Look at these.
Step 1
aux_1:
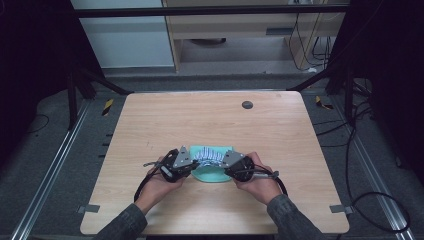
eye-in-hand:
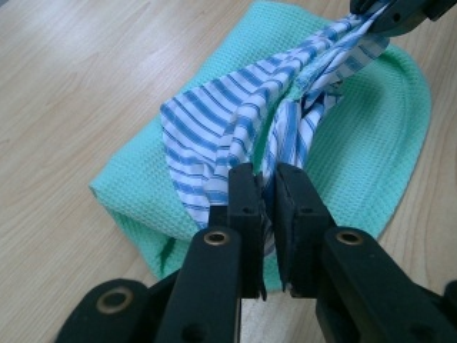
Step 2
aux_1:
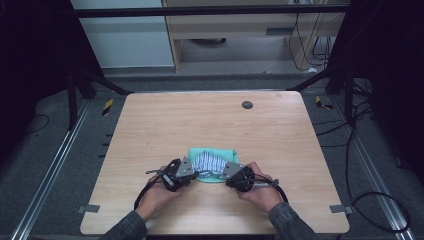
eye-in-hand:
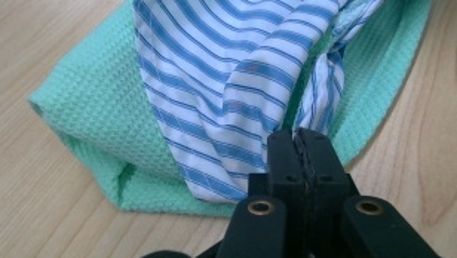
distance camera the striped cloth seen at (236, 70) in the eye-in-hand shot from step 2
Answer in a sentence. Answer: I'd estimate 4.3 inches.
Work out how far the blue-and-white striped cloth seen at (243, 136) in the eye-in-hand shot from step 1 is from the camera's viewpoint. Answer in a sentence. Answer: I'd say 4.2 inches.
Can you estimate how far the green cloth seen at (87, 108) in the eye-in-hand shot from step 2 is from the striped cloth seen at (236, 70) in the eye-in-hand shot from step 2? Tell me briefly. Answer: 2.3 inches
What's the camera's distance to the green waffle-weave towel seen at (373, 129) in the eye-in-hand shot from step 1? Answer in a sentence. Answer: That's 6.7 inches.
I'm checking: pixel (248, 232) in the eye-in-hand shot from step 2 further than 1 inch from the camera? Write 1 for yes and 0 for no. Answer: 1
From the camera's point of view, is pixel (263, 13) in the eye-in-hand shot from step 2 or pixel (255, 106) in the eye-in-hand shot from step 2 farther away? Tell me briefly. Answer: Pixel (263, 13) in the eye-in-hand shot from step 2, by depth.
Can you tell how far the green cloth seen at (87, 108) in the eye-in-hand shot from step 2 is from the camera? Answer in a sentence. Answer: The depth is 5.0 inches.
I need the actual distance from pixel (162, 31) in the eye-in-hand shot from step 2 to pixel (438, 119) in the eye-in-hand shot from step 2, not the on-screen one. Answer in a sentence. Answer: It comes to 4.5 inches.
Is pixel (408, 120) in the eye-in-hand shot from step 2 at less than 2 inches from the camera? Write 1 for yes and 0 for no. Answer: 0
